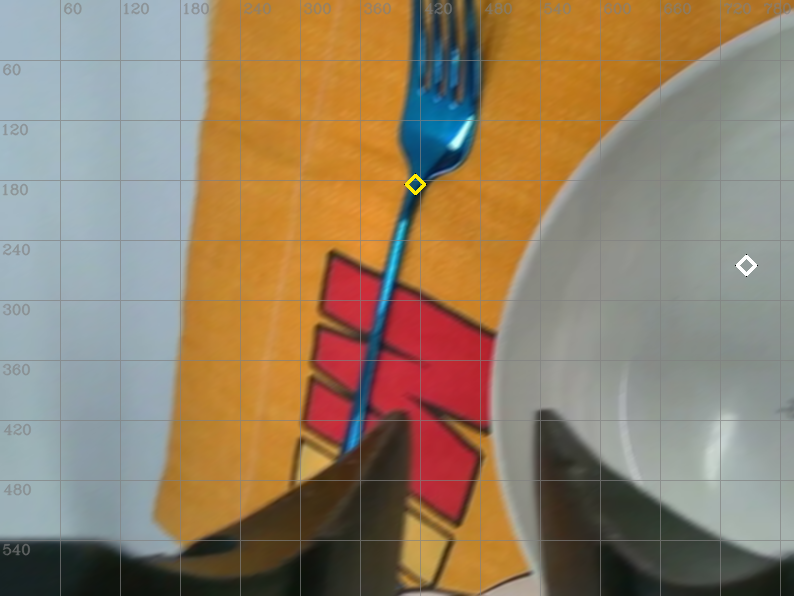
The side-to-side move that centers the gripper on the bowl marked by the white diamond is 0.066 m right.
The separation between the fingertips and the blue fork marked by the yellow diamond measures 0.079 m.
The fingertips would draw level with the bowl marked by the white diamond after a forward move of 0.030 m.
